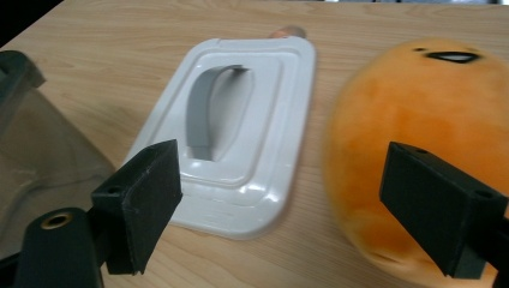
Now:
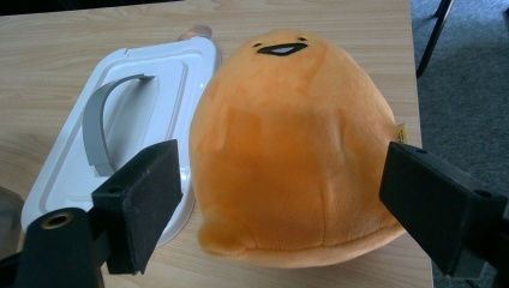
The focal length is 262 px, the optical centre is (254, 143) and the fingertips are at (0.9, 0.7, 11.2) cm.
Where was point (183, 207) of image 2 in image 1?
[279, 203]
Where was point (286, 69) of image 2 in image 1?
[471, 77]
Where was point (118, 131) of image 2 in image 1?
[213, 117]
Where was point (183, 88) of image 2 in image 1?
[279, 84]
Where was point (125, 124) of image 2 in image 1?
[219, 111]
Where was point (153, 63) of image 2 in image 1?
[246, 56]
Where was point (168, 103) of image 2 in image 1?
[264, 97]
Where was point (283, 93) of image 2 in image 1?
[476, 101]
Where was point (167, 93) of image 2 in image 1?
[263, 87]
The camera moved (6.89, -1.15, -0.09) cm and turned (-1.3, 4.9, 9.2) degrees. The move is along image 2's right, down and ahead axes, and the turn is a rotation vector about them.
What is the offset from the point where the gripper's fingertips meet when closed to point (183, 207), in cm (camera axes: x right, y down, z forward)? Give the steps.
Same point in image 1: (279, 203)
Lens distortion: small
Corrected for the turn = (279, 203) rotated by (1.3, -4.9, -9.2) degrees = (265, 194)
Shift in x = 265 − 183 = 82 px
Pixels from centre = 265 − 254 = 11 px
Depth = (focal length × move right − pixels from centre × move ahead) ÷ shift = (262 × 6.89 − 11 × (-0.09)) ÷ 82 = (1805.18 − (-0.99)) ÷ 82 = 1806.17 ÷ 82 = 22.0 cm
Right of the camera = (x − centre x) × depth ÷ focal length = (183 − 254) × 22.0 ÷ 262 = -6.0 cm
Down from the camera = (y − centre y) × depth ÷ focal length = (207 − 143) × 22.0 ÷ 262 = 5.4 cm
From the fingertips = (right, down, depth) − fingertips = (-6.0, 5.4, 22.0) − (0.9, 0.7, 11.2) = (-6.9, 4.7, 10.8) cm
Between the fingers? no
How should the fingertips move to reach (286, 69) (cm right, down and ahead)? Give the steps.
Same point in image 1: (471, 77)
Lens distortion: small
Corrected for the turn = (471, 77) rotated by (1.3, -4.9, -9.2) degrees = (424, 45)
Shift in x = 424 − 286 = 138 px
Pixels from centre = 424 − 254 = 170 px
Depth = (focal length × move right − pixels from centre × move ahead) ÷ shift = (262 × 6.89 − 170 × (-0.09)) ÷ 138 = (1805.18 − (-15.3)) ÷ 138 = 1820.48 ÷ 138 = 13.2 cm
Right of the camera = (x − centre x) × depth ÷ focal length = (286 − 254) × 13.2 ÷ 262 = 1.6 cm
Down from the camera = (y − centre y) × depth ÷ focal length = (69 − 143) × 13.2 ÷ 262 = -3.7 cm
From the fingertips = (right, down, depth) − fingertips = (1.6, -3.7, 13.2) − (0.9, 0.7, 11.2) = (0.7, -4.4, 2.0) cm
Between the fingers? no
